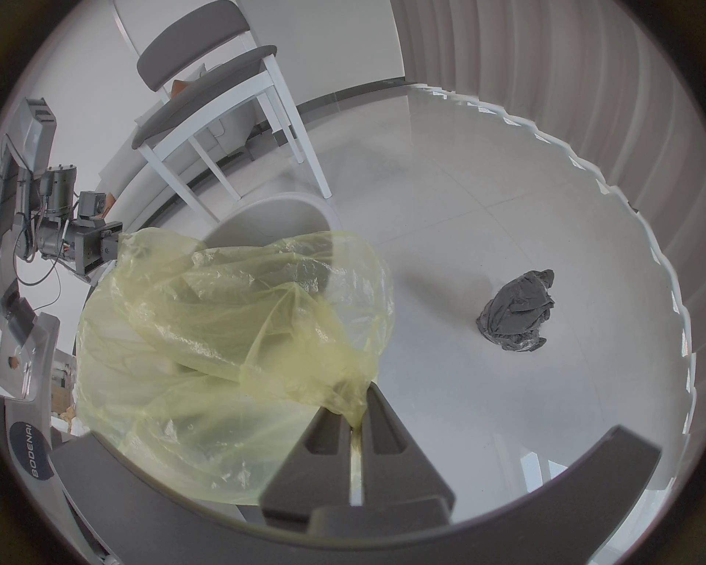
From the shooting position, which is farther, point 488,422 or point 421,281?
point 421,281

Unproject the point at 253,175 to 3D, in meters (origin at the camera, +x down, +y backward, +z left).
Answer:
(-0.566, -0.854, 0.523)

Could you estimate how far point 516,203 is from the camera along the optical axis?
398 millimetres

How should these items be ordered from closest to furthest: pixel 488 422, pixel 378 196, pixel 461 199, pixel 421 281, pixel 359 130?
1. pixel 488 422
2. pixel 421 281
3. pixel 461 199
4. pixel 378 196
5. pixel 359 130

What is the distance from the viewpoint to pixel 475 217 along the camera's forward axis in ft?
1.33

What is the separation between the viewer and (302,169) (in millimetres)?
729

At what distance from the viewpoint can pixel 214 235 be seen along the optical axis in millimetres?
215

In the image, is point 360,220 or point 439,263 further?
point 360,220

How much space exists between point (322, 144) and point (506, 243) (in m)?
0.91

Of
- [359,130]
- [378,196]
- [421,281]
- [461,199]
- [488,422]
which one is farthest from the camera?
[359,130]

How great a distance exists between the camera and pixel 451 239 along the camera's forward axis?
39.6 cm

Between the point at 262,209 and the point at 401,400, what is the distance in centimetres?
35.0

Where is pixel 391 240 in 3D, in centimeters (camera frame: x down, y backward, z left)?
(-10.1, -43.5, -8.9)

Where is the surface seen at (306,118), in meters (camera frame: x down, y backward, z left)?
(-1.335, -1.227, 0.383)

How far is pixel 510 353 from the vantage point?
26.2cm

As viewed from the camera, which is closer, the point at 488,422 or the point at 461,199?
the point at 488,422

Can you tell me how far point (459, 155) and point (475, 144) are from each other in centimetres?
14.6

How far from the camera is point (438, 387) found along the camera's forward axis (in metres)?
0.27

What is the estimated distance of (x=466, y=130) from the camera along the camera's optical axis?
0.63 m

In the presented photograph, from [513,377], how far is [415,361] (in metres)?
0.18

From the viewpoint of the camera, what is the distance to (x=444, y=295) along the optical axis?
13.53 inches

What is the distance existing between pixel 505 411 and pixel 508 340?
13.7 cm

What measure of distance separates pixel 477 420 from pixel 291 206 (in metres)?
0.41
